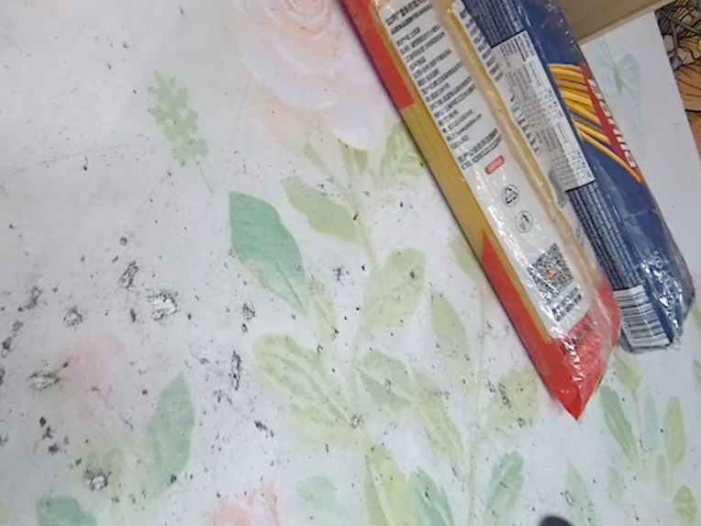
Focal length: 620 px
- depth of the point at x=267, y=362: 0.24m
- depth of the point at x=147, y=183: 0.21m
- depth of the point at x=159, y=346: 0.20m
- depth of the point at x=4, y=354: 0.17m
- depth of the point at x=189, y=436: 0.21m
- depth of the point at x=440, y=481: 0.30m
